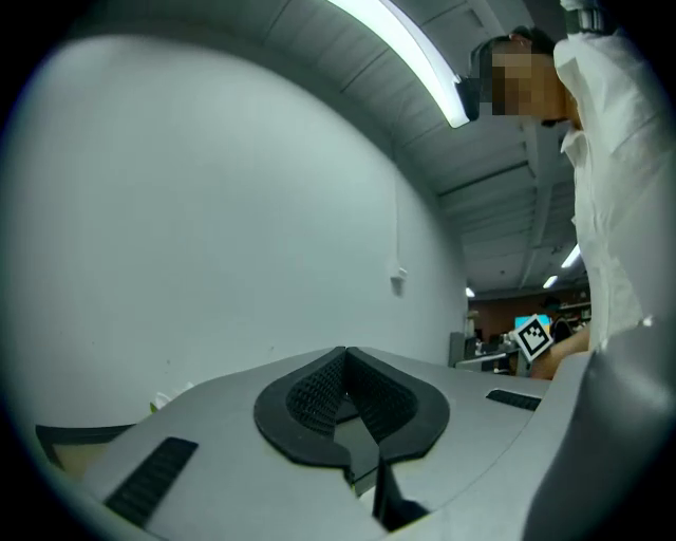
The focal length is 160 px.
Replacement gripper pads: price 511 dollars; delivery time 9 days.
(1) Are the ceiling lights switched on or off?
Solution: Switched on
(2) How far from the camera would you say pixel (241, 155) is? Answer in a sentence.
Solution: I'd say 0.38 metres.
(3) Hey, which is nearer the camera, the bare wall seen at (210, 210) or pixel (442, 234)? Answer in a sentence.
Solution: It's the bare wall seen at (210, 210).
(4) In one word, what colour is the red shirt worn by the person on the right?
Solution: White
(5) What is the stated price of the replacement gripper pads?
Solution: The stated price of the replacement gripper pads is 511 dollars.
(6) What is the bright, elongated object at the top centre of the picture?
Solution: A ceiling light
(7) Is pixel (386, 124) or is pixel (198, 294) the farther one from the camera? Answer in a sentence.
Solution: Pixel (386, 124), it's more distant.
